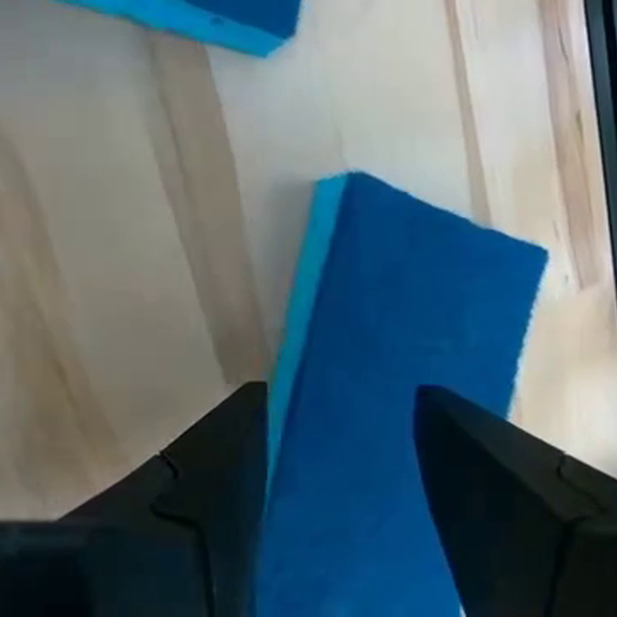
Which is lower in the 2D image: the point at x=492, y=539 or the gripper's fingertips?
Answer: the point at x=492, y=539
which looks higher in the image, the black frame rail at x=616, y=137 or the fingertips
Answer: the black frame rail at x=616, y=137
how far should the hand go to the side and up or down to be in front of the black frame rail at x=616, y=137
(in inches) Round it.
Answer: 4 to the right, 2 up
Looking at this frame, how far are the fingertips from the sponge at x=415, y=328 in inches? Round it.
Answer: 1
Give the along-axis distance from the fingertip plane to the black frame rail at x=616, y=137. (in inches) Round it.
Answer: 4
